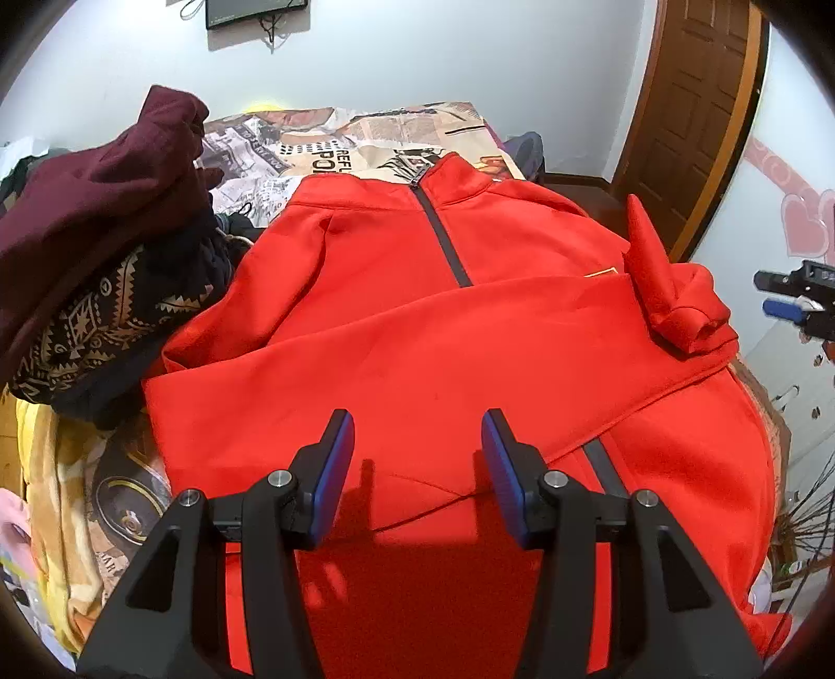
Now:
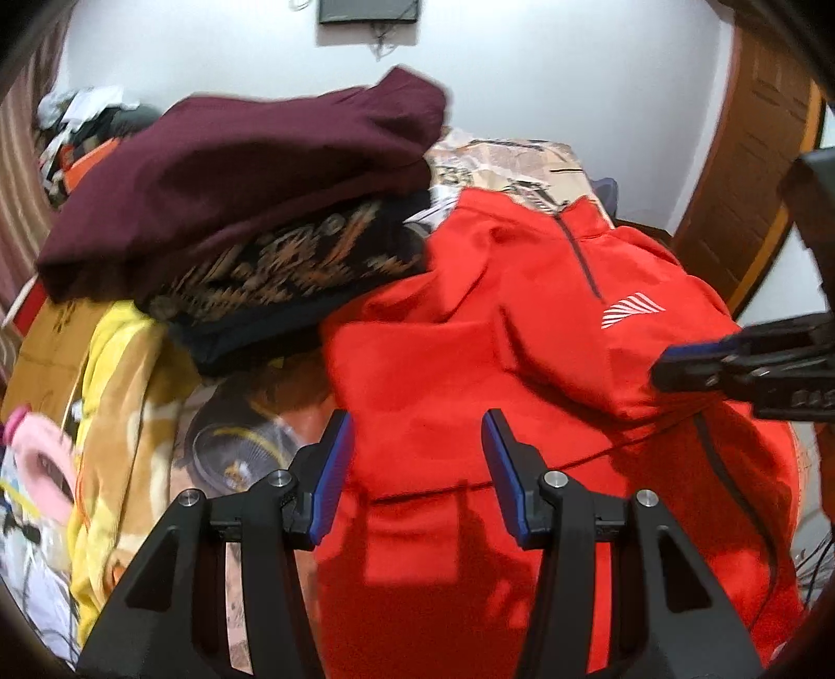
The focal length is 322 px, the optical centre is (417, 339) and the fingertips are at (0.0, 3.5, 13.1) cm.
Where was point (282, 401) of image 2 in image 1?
[148, 450]
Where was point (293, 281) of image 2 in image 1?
[107, 341]
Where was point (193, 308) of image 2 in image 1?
[48, 385]
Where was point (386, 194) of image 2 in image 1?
[148, 237]
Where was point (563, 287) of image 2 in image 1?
[411, 271]
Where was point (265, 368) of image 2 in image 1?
[139, 415]
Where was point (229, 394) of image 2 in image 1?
[115, 446]
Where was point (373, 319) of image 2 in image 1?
[178, 366]
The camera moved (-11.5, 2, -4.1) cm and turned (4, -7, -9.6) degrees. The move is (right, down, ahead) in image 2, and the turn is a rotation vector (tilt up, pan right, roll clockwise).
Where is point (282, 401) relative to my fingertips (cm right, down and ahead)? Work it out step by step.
Same point in image 1: (148, 450)
Lens distortion: too large to triangulate
Depth by eye: about 28.4 cm
Right of the camera: about -12.9 cm
Down from the camera: about 5.9 cm
Offset = (right, down, depth) - fingertips = (-12.9, 5.9, 28.4) - (0.0, 3.5, 13.1) = (-12.9, 2.4, 15.3) cm
Between the fingers? no
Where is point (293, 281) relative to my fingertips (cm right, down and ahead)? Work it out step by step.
Same point in image 1: (107, 341)
Lens distortion: too large to triangulate
Depth by eye: about 21.8 cm
Right of the camera: about -9.0 cm
Down from the camera: about -4.2 cm
Offset = (right, down, depth) - fingertips = (-9.0, -4.2, 21.8) - (0.0, 3.5, 13.1) = (-9.0, -7.7, 8.7) cm
Between the fingers? no
